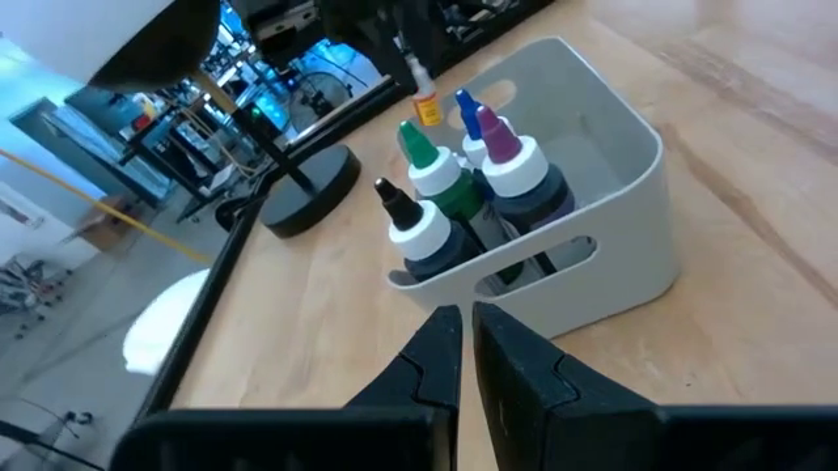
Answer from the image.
Operator: Required end-effector translation to the small bottle seen at (426, 104)? A rough figure will do. Don't use digits.
Robot: left by one centimetre, up by four centimetres and forward by twenty-two centimetres
Operator: Estimate the distance between the camera and the green-bodied bottle seen at (443, 181). A rough figure will do. Don't use digits.
Robot: twenty-three centimetres
Operator: Which side of the fingers is the small white cap seen at (420, 241) on, and how far over? A rough figure will do. Don't use digits.
Robot: left by one centimetre
Operator: How far must I push the gripper forward so the fingertips line up with the small white cap seen at (420, 241)? A rough figure will do. Don't use digits.
Robot: nine centimetres
